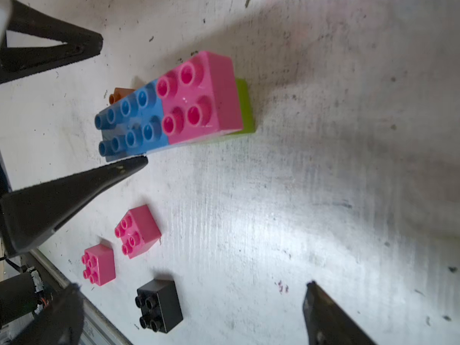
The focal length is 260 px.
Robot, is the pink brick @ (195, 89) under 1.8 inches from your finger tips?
nope
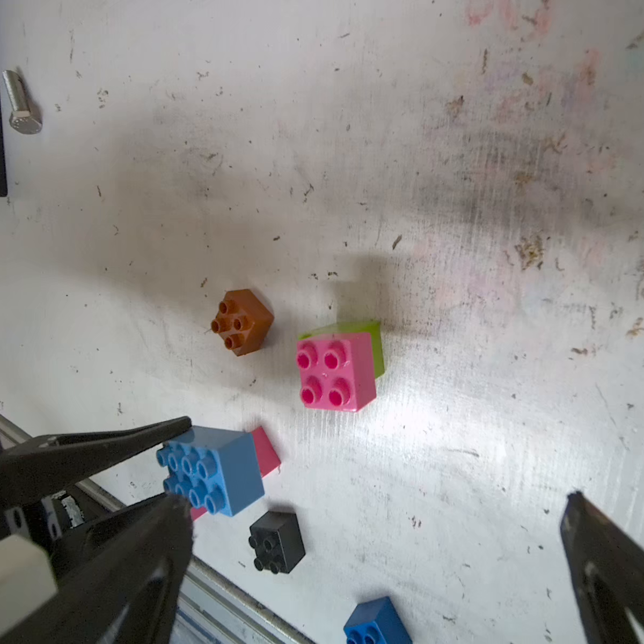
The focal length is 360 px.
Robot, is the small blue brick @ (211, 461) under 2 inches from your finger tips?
nope
